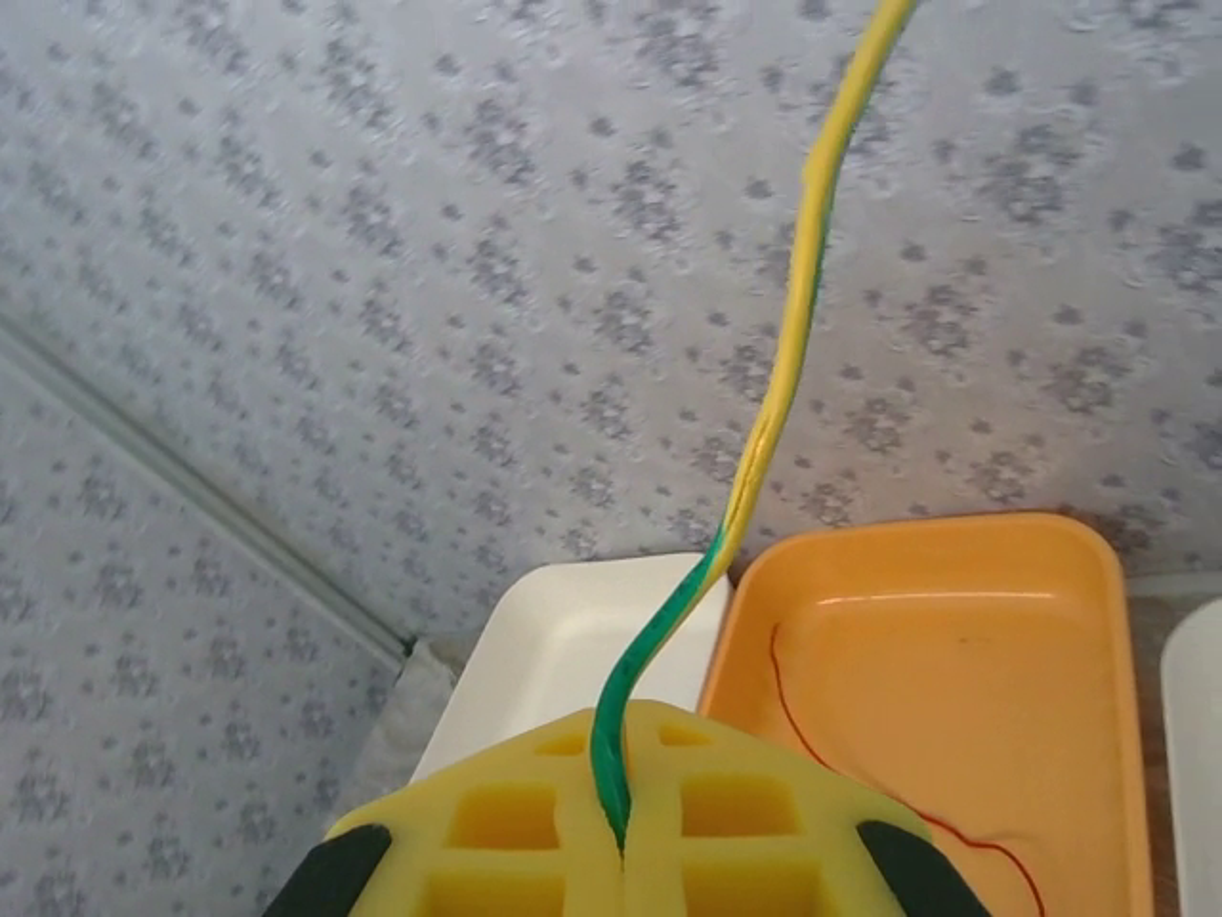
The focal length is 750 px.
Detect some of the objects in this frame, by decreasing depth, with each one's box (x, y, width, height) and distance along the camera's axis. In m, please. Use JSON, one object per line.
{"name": "white plastic tray", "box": [412, 554, 319, 227], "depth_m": 0.734}
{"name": "orange plastic tray", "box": [701, 514, 452, 403], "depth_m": 0.489}

